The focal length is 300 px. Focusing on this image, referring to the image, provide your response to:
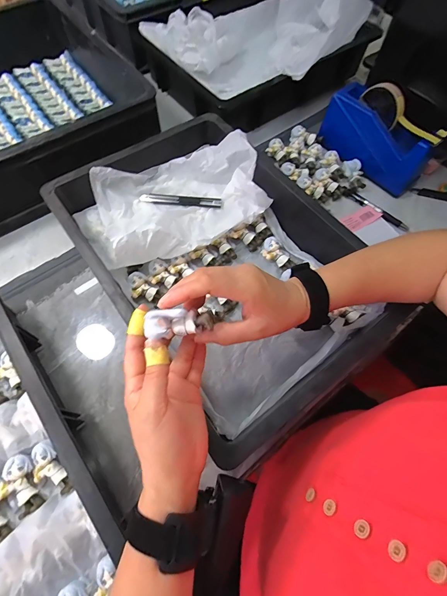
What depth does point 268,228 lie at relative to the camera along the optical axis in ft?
1.616

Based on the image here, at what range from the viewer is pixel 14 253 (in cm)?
48.2

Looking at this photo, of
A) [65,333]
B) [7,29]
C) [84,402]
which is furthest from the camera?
[7,29]

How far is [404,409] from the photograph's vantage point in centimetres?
24.7

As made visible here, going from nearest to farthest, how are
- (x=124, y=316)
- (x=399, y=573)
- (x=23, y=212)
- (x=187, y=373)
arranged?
(x=399, y=573), (x=187, y=373), (x=124, y=316), (x=23, y=212)

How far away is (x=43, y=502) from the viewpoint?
1.069ft

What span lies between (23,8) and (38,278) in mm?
547

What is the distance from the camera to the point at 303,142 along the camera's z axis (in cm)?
56.1

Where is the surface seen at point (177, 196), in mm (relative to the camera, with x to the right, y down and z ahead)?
(-78, -170, 500)

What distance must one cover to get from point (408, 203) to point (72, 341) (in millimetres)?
585

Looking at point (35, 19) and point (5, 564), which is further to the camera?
point (35, 19)

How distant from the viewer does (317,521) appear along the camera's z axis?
241 mm

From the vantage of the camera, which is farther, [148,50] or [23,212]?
[148,50]

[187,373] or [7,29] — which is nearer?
[187,373]

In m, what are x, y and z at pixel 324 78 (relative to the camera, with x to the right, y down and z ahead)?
(0.197, -0.429, 0.580)

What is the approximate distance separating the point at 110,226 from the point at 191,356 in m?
0.298

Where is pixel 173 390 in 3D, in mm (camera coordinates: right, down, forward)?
(-46, 84, 270)

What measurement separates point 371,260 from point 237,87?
517 mm

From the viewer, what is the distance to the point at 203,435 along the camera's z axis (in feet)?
0.876

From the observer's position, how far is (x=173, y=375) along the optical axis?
277mm

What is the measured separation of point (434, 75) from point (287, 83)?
245mm

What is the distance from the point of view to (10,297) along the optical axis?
1.463 feet

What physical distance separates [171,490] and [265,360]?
0.221 m
